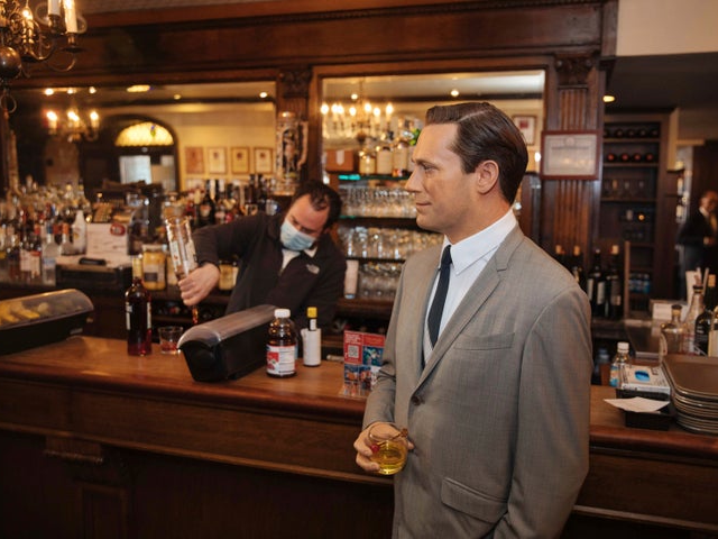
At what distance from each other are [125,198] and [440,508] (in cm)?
412

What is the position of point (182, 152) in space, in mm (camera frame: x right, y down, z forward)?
(-1821, -1209, 6483)

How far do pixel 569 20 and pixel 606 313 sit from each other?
186 centimetres

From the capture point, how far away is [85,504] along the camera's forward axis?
2.31 metres

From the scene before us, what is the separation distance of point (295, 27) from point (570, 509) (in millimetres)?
3895

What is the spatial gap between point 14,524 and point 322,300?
161 centimetres

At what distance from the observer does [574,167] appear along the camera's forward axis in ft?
13.1

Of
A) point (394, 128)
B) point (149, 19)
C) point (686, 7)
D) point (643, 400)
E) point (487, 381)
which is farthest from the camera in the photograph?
point (394, 128)

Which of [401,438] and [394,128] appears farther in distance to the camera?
[394,128]

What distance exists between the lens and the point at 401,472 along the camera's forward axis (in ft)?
5.09

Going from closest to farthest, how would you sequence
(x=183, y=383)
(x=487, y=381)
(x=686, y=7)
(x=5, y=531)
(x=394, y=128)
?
(x=487, y=381) → (x=183, y=383) → (x=5, y=531) → (x=686, y=7) → (x=394, y=128)

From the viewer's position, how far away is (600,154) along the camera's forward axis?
3.94 m

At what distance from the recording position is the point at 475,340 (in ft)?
4.46

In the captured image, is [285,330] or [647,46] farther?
[647,46]

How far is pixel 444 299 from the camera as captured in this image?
5.01 ft

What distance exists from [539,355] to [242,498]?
135 centimetres

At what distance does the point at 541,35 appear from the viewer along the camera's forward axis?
395 cm

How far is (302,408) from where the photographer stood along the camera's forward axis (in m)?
1.94

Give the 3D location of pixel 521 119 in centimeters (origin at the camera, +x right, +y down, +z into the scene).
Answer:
(128, -118, 490)

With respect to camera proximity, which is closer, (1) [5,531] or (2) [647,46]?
(1) [5,531]

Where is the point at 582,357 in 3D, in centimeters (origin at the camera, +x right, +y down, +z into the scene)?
(47, 19, 130)

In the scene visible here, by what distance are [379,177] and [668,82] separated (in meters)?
2.65

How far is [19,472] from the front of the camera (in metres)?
2.48
